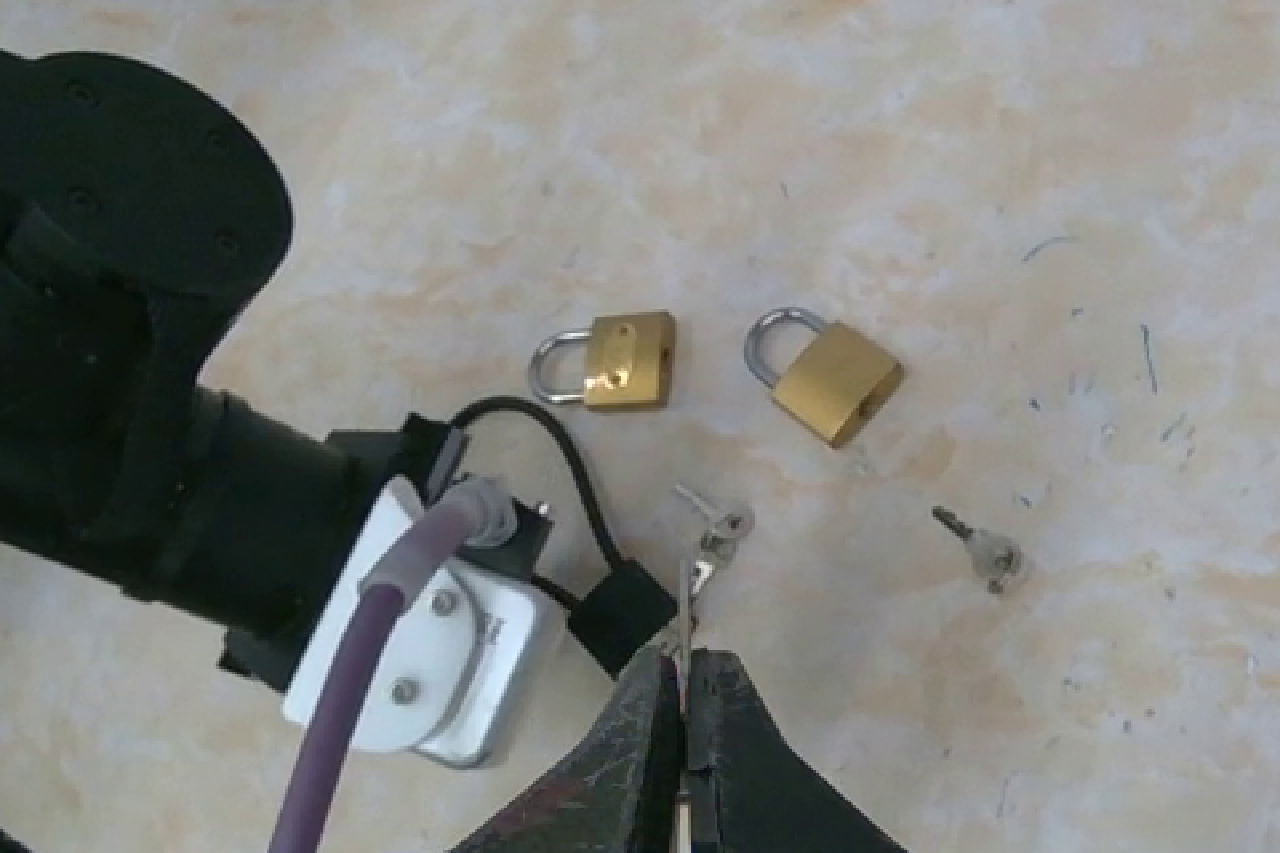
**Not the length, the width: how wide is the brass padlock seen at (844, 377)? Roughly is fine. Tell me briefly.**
The true width of the brass padlock seen at (844, 377) is 4 centimeters.

